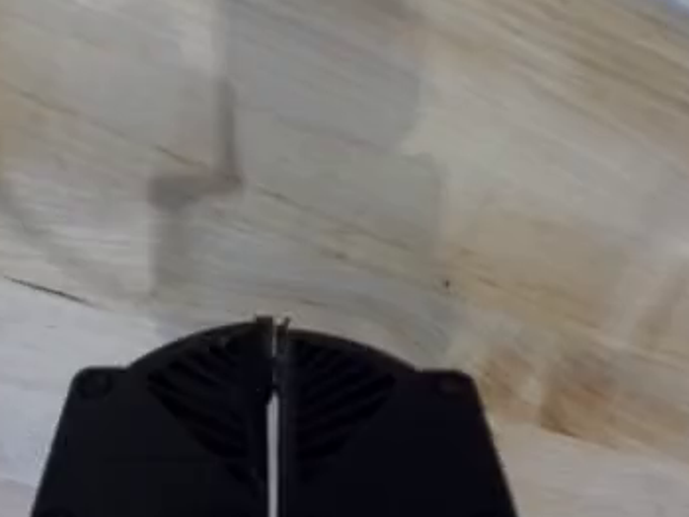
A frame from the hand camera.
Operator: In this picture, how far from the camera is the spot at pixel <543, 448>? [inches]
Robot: approximately 13.3 inches
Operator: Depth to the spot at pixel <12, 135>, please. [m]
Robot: approximately 0.238 meters
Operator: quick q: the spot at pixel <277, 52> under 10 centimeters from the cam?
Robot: no
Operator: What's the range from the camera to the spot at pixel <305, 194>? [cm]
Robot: approximately 26.9 centimeters
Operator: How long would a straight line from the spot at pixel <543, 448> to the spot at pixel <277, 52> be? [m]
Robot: approximately 0.213 meters
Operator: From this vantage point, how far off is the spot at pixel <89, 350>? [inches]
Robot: approximately 10.8 inches
